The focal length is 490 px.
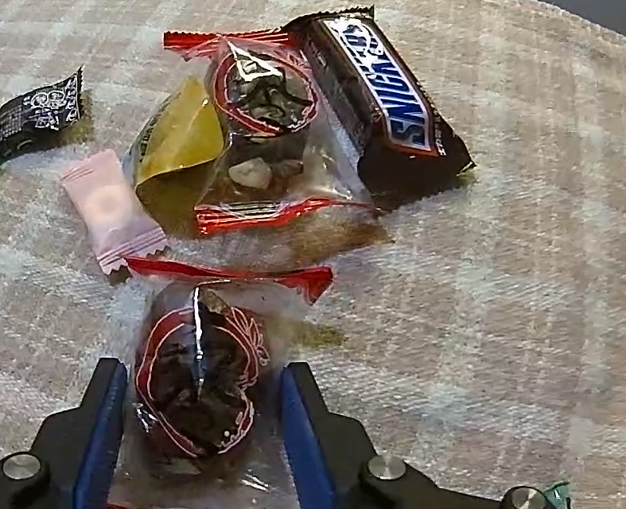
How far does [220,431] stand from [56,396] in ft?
0.19

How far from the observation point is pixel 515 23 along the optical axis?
0.20 metres

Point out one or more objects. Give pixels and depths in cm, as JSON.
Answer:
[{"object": "tablecloth", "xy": [552, 241], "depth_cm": 15.2}]

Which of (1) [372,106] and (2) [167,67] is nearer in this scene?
(1) [372,106]

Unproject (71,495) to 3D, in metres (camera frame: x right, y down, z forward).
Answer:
(-0.037, 0.040, 0.066)

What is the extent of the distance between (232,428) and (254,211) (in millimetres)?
60

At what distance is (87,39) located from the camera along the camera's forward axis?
0.19m

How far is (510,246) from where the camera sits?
15.1 cm

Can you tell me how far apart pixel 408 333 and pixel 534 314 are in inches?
1.67

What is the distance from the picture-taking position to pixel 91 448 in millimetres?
77

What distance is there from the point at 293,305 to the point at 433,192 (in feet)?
0.20

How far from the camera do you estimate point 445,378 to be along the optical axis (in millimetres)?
132

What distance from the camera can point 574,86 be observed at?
186 mm

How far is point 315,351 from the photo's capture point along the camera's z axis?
13.4cm

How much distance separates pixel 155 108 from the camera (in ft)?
0.56

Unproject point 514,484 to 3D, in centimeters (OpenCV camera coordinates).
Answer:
(5.9, 6.2, 11.8)

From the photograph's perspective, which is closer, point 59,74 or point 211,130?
point 211,130

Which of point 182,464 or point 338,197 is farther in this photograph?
point 338,197
